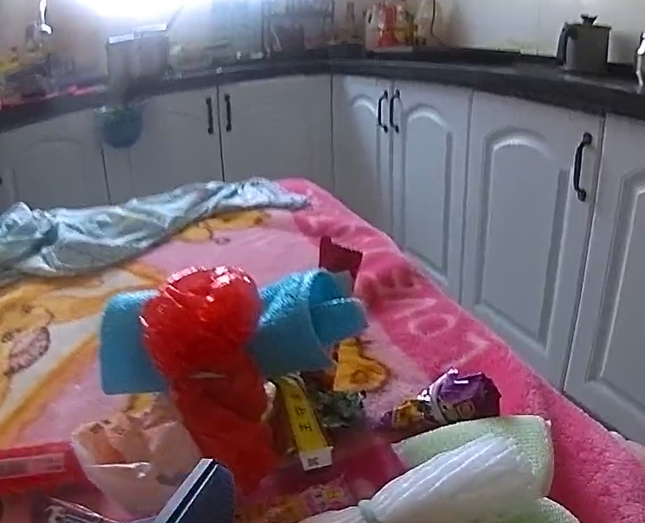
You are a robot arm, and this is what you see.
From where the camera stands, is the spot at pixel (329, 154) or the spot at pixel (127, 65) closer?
the spot at pixel (127, 65)
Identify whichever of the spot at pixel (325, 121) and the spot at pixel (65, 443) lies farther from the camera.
the spot at pixel (325, 121)
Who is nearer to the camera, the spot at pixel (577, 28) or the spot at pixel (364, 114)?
the spot at pixel (577, 28)
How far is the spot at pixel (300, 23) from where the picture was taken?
roughly 2.20 m
